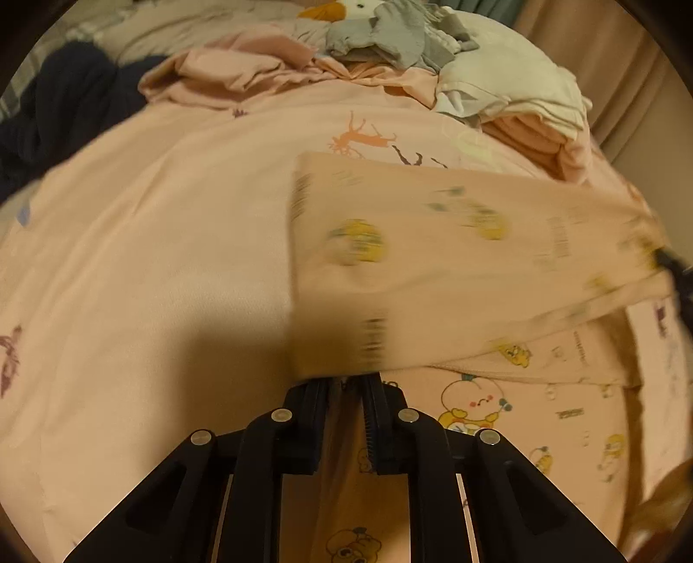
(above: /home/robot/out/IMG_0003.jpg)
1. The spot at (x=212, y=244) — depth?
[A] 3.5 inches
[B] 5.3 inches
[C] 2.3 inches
[B]
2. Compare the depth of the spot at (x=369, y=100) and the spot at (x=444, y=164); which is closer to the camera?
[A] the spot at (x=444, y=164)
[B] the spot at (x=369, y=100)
[A]
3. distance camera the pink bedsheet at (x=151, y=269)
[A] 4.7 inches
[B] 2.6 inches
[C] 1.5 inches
[A]
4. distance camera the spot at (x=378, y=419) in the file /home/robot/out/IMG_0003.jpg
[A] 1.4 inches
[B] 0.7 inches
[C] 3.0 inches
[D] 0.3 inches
[C]
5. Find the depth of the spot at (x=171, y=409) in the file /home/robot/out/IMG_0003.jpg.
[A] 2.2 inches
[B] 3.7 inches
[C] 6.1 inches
[B]
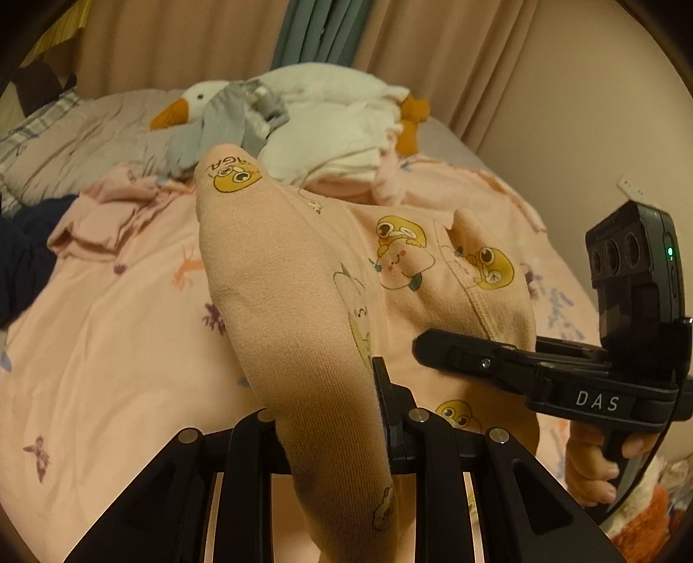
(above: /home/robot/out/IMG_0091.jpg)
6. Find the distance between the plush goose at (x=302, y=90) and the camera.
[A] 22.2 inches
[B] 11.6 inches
[A]
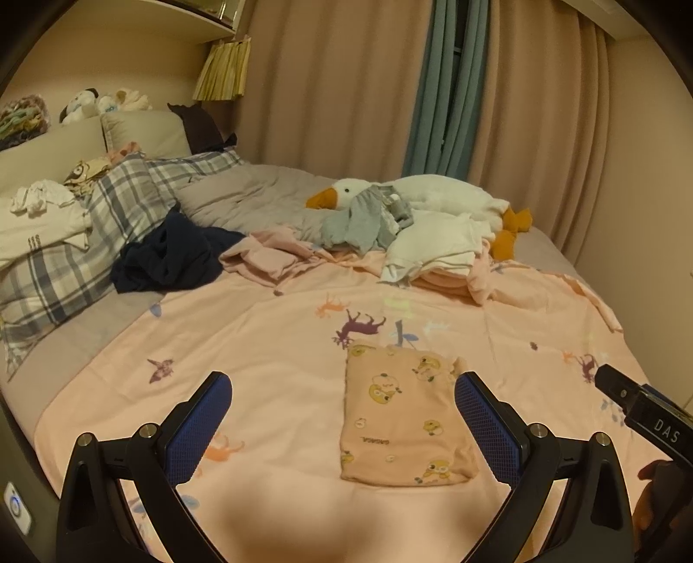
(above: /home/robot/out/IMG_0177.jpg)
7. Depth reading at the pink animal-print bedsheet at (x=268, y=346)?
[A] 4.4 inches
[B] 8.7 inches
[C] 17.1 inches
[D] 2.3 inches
[C]
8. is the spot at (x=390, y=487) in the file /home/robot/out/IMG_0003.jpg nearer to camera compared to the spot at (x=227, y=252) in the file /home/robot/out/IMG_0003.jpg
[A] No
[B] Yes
[B]
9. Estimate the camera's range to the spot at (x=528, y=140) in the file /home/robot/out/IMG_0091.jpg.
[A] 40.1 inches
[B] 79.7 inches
[A]
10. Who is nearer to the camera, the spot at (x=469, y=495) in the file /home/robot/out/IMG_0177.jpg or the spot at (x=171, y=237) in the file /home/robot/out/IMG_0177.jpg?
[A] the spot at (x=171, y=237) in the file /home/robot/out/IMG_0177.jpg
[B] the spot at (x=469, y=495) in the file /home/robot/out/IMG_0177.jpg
[B]
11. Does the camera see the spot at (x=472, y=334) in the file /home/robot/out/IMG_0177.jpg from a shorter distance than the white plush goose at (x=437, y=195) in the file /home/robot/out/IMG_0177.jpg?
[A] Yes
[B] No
[A]
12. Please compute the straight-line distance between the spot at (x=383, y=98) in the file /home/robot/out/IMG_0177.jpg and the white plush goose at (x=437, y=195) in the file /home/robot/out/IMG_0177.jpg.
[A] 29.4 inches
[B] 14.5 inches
[A]
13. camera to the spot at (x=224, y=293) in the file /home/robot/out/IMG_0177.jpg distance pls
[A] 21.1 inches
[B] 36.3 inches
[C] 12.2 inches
[A]
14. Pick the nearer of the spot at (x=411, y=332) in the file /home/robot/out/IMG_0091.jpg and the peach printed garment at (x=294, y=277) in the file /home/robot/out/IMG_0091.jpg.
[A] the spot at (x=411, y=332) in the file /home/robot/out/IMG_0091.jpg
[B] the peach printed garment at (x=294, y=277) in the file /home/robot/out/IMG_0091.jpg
[B]
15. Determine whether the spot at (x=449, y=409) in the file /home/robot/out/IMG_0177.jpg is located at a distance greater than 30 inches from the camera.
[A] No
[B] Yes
[A]
